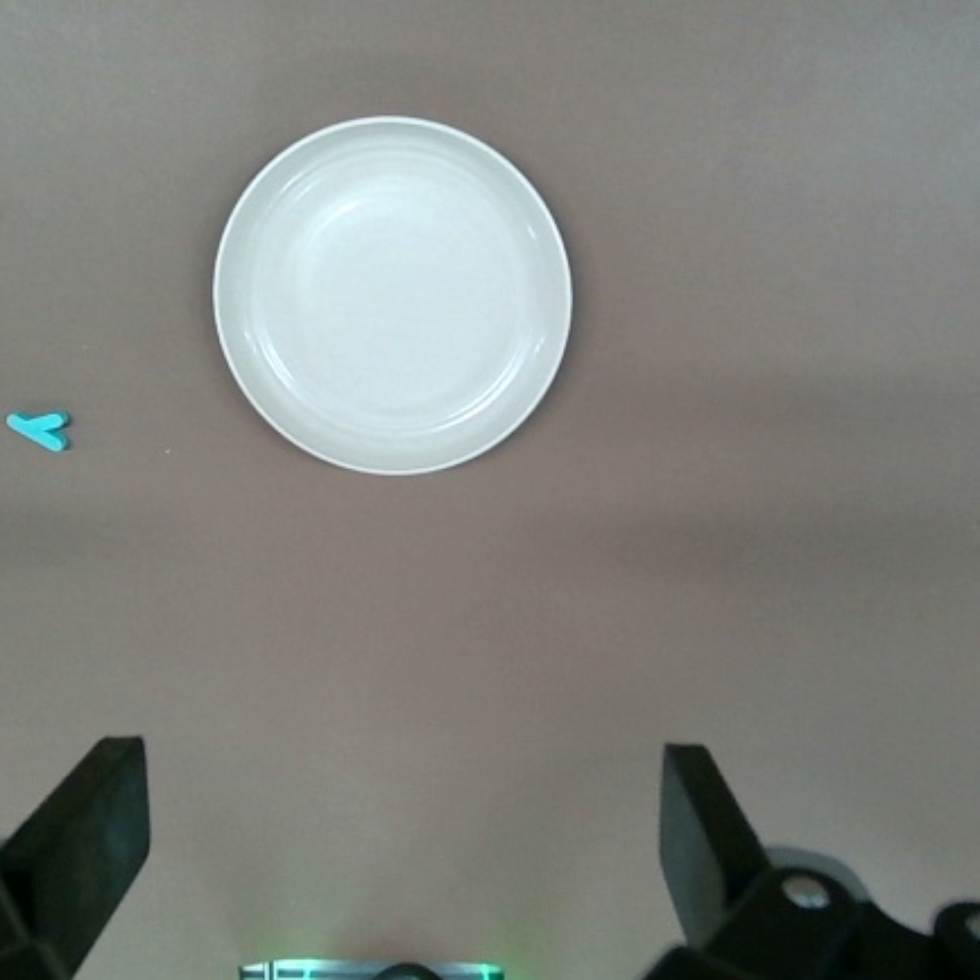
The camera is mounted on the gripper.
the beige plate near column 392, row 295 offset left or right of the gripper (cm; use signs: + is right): -3
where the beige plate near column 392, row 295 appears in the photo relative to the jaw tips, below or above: above
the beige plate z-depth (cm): 50
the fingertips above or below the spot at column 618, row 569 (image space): below
